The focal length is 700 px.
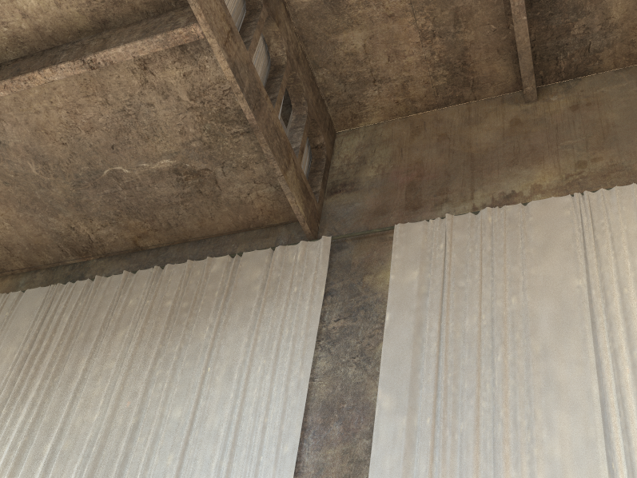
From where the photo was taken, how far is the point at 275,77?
10902 mm

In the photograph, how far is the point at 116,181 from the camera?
1145 centimetres

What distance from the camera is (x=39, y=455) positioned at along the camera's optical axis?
958cm

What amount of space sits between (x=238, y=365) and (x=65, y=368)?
3.06 metres

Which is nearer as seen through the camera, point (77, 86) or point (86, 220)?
point (77, 86)

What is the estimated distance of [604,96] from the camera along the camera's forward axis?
11.1 meters

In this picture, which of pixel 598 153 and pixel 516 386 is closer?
pixel 516 386

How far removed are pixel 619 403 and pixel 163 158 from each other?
7.32m

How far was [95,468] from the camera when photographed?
9049 millimetres

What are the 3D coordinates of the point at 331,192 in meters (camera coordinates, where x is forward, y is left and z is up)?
(11.76, -0.21, 0.74)

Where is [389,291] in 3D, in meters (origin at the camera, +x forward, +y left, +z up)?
(9.47, -0.96, -0.70)

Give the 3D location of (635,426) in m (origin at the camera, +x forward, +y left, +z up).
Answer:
(6.88, -3.26, -1.90)

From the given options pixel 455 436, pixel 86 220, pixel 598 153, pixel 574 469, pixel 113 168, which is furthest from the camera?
pixel 86 220

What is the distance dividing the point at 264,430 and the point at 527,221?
445cm

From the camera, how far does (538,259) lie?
8.95 meters

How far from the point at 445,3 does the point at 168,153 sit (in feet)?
15.4

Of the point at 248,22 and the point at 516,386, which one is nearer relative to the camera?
the point at 516,386

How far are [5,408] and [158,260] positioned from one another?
3.38 meters

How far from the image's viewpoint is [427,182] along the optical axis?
11073 mm

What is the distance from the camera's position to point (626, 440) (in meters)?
6.80

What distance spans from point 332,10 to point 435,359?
19.4 feet

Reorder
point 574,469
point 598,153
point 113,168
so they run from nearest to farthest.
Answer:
point 574,469
point 598,153
point 113,168

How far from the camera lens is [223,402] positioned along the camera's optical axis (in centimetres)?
908
